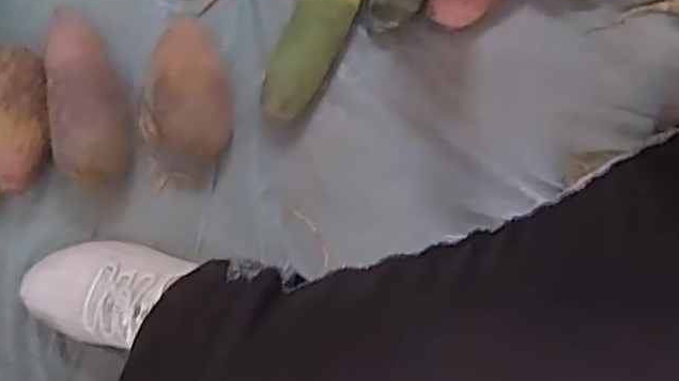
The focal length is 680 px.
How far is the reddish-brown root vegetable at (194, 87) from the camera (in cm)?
66.0
